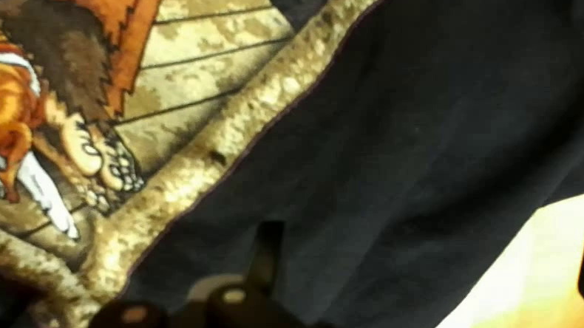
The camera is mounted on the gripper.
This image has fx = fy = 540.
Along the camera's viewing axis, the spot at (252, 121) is 18 centimetres out.
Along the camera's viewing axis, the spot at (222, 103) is 18 centimetres out.
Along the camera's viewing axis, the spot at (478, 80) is 20 centimetres out.
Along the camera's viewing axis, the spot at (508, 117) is 21 centimetres out.
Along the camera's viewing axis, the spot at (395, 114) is 20 centimetres out.
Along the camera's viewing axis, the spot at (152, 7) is 17 centimetres out.
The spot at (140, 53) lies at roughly 17 centimetres from the camera.
